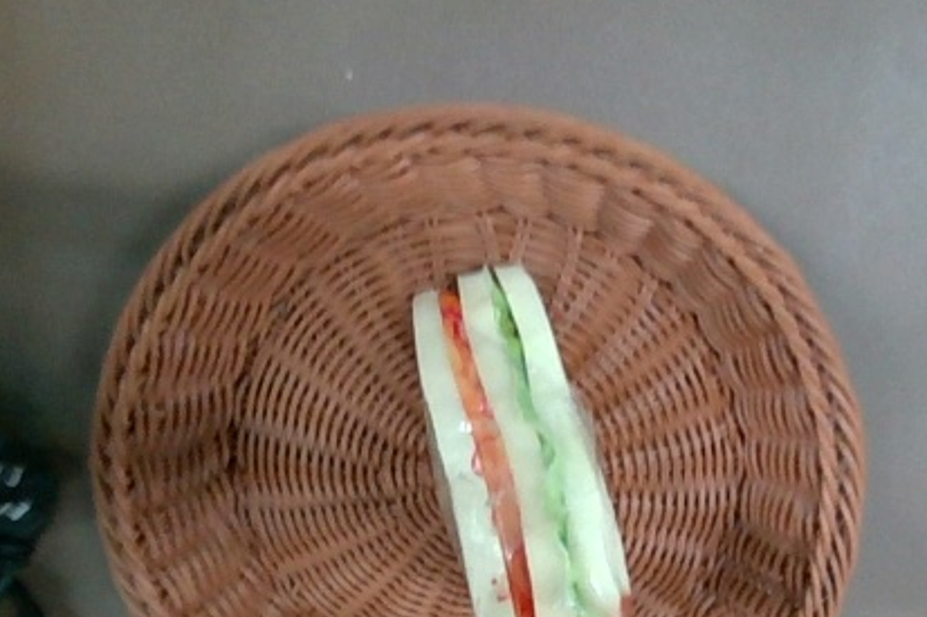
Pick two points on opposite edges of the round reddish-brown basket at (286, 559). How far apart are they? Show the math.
Physical size ≈ 28.9 cm
Edges: (98, 423), (859, 507)
Size in the image = √((859 - 98)² + (507 - 423)²) = 766 px
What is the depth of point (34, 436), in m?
0.386
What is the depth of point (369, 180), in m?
0.307
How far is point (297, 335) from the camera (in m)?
0.353
